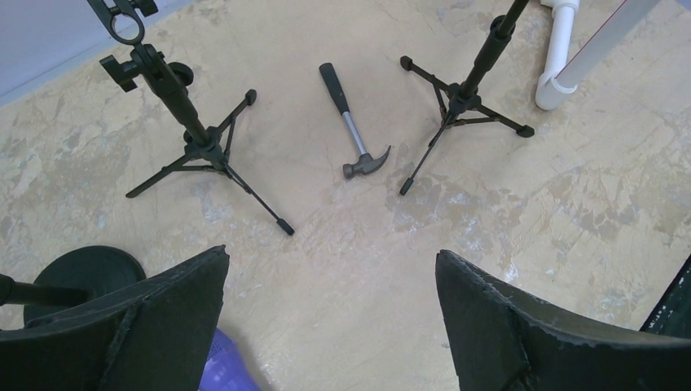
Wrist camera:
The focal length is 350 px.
Query: What's the approach distance from the fingertips to the hammer in millimeters? Number only.
Result: 224
Query: Am I to the right of the hammer, meaning I should slide left? (yes/no)
Result: No.
